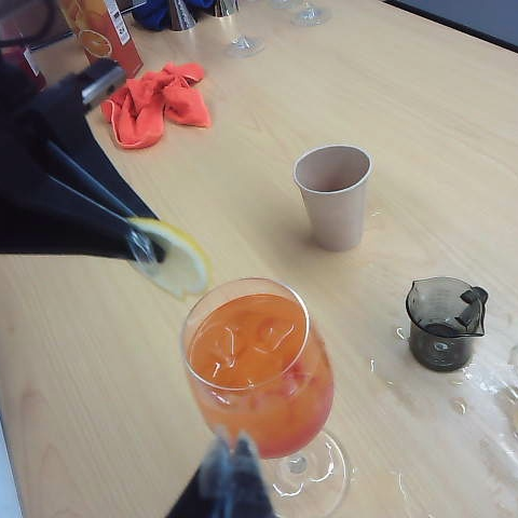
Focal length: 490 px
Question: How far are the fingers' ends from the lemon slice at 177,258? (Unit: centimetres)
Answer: 13.3 centimetres

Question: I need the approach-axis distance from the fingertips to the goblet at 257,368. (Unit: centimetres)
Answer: 11.5 centimetres

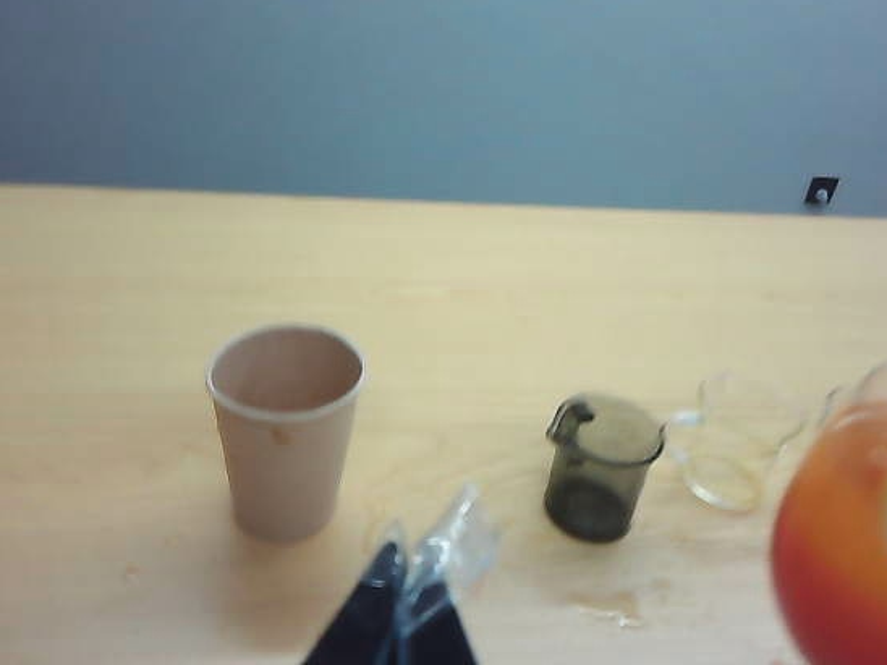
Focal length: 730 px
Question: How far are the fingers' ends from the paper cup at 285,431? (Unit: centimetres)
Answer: 24.7 centimetres

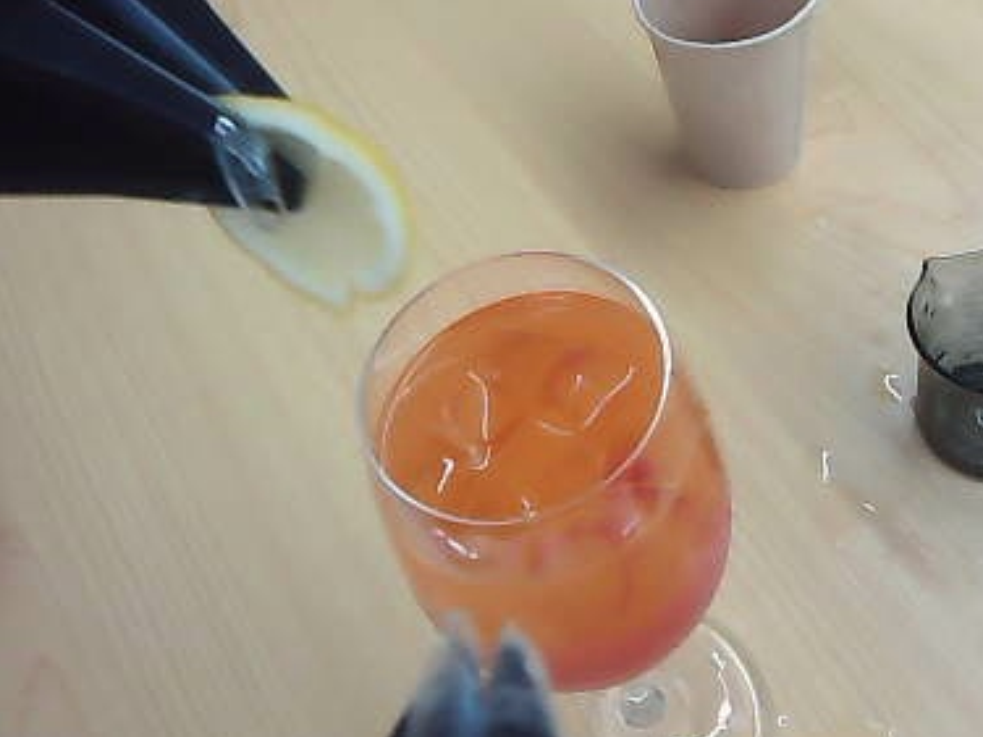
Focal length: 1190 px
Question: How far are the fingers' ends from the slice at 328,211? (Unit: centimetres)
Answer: 13.5 centimetres

